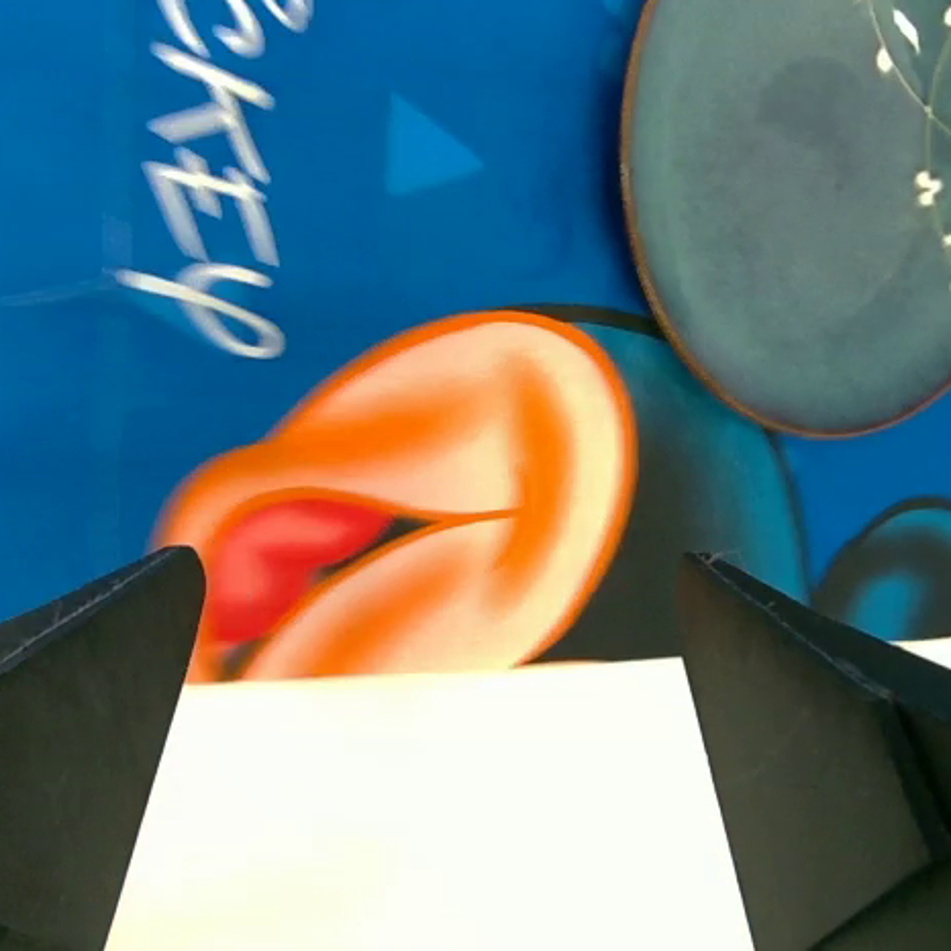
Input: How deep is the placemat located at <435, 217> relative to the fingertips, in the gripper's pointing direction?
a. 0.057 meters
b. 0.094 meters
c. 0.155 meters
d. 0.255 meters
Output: c. 0.155 meters
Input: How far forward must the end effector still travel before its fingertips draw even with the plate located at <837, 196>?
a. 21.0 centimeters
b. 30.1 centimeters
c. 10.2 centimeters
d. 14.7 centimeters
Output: a. 21.0 centimeters
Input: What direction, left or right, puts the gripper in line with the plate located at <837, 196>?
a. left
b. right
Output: b. right
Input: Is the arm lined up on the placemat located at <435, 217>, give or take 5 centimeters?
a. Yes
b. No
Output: a. Yes
